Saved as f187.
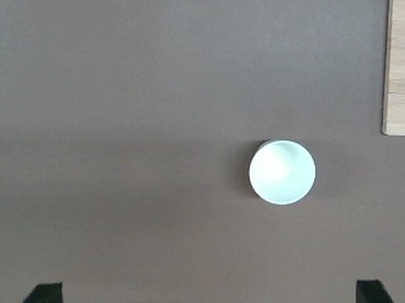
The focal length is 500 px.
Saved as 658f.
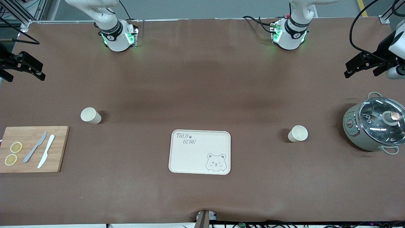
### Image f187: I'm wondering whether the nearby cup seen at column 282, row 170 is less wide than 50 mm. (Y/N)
N.

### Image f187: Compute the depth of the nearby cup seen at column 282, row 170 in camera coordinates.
Close to 591 mm.

